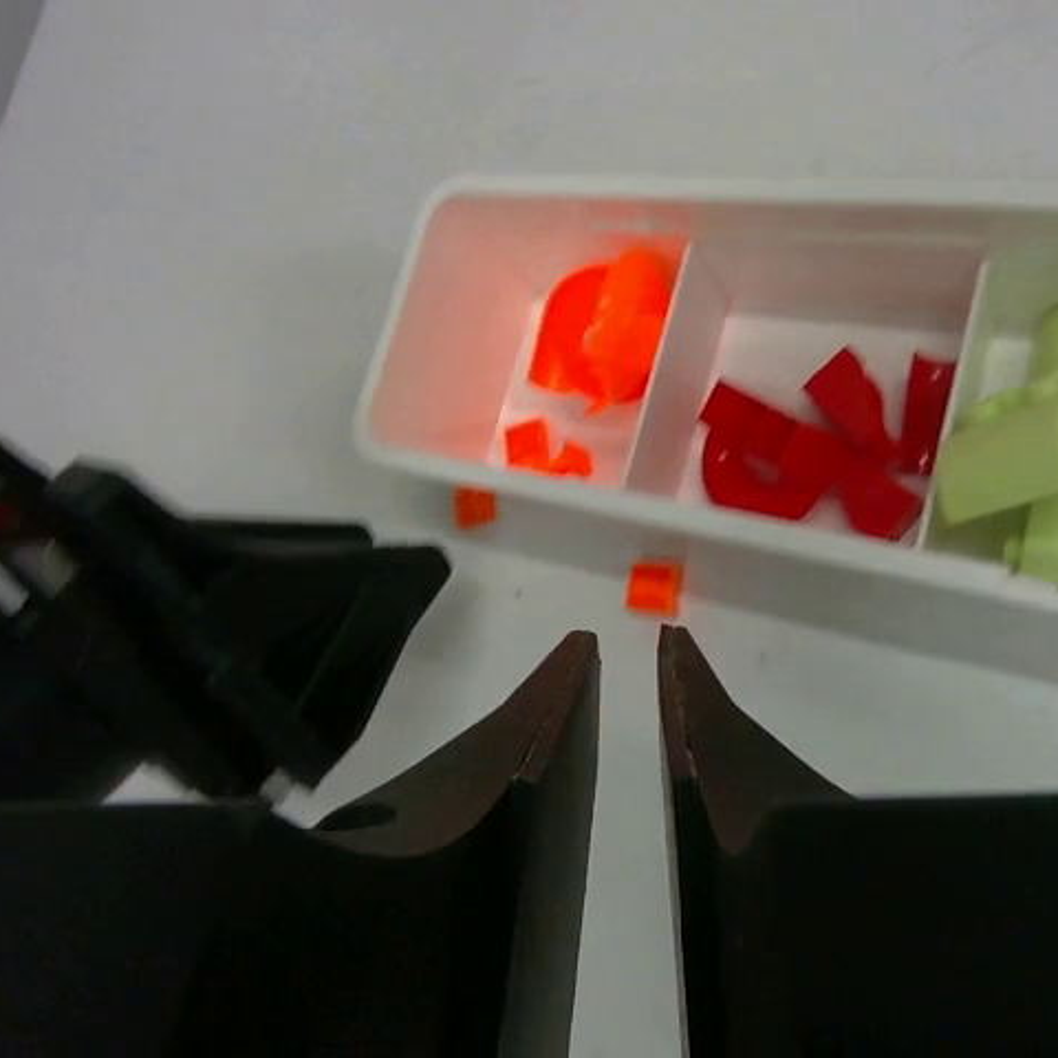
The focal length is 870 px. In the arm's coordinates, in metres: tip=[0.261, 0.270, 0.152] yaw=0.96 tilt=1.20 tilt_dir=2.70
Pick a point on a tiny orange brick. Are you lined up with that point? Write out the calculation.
Tiny orange brick: pixel (651, 589)
Spot straight below the gripper: (814, 708)
Error right in the picture ≈ -0.048 m
Error up in the picture ≈ 0.039 m
Picture right, in the arm's axes = (cos(yaw), sin(yaw)) = (cos(0.96), sin(0.96)) = (0.574, 0.819)
Picture up, in the arm's axes = (-sin(yaw), cos(yaw)) = (-0.819, 0.574)
Move = error right * picture right + error up * picture up = -0.048 * (0.574, 0.819) + 0.039 * (-0.819, 0.574) = (-0.059, -0.017) m
Target = tip + move = (0.261, 0.270) + (-0.059, -0.017) = (0.202, 0.253) m
Length of the move = sqrt((-0.059)^2 + (-0.017)^2) = 0.061 m
Lined up (within 0.02 m)? 0.061 >= 0.02, so no
